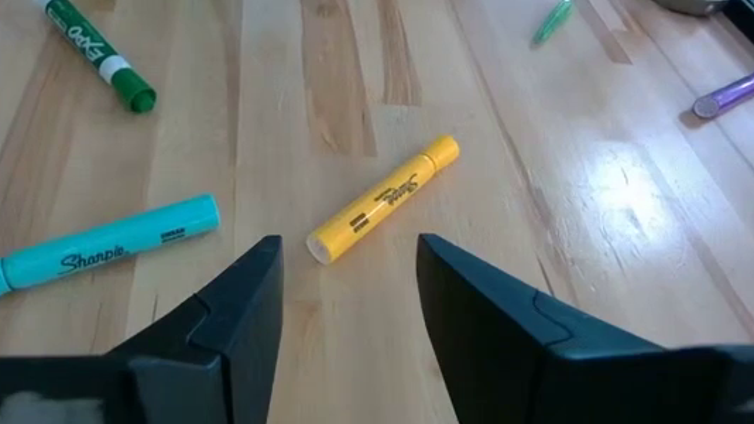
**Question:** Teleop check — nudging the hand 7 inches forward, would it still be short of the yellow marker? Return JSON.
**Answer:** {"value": false}

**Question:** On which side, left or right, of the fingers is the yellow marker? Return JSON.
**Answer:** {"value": "right"}

